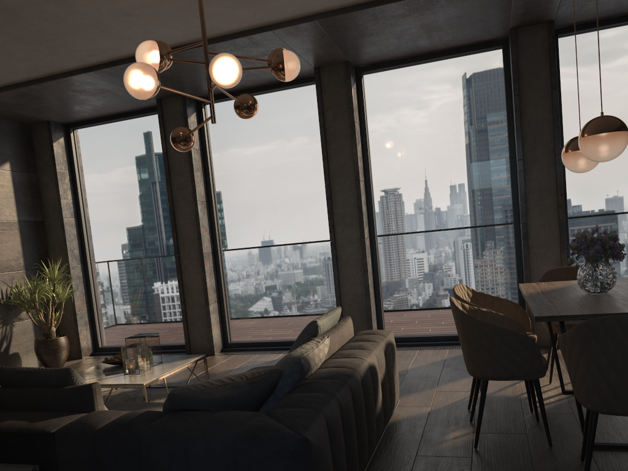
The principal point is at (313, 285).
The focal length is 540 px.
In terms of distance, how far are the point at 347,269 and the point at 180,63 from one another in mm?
2599

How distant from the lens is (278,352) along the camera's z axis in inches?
242

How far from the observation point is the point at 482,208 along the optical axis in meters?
5.55

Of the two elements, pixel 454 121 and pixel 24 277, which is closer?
pixel 454 121

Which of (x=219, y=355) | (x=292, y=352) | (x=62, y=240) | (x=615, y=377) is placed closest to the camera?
(x=615, y=377)

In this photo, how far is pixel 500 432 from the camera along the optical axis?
3237mm

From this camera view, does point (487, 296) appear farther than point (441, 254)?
No

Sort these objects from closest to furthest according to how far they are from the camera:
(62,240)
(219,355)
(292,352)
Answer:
(292,352) → (219,355) → (62,240)

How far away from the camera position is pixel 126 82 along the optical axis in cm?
285

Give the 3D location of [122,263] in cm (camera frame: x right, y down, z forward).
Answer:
(-245, -28, 695)

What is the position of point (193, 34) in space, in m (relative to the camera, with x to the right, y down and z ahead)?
(-1.02, -2.11, 4.56)

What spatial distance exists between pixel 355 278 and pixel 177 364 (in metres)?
2.14

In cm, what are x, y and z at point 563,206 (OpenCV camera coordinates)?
(233, -73, 505)

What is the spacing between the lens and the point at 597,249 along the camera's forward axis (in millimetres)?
3114

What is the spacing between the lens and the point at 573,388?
8.24 ft

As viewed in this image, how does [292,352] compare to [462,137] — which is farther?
[462,137]

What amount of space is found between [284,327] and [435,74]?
3.20 m

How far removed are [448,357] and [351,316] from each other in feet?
3.81

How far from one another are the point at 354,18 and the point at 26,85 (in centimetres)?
329

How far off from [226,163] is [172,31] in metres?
2.02

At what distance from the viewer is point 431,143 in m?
5.63

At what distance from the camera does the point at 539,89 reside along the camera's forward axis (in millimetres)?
5028

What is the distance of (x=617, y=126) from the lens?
274cm
